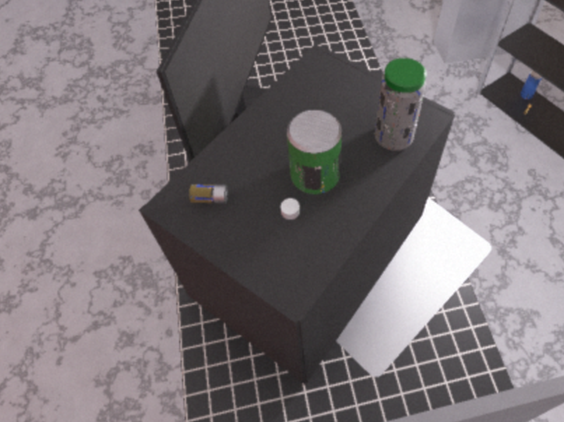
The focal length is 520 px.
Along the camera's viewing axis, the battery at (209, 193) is 74.6 cm out.
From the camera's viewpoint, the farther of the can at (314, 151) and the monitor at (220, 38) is the monitor.
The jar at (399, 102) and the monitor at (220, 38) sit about 44.5 cm from each other.
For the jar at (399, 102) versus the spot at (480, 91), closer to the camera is the jar at (399, 102).
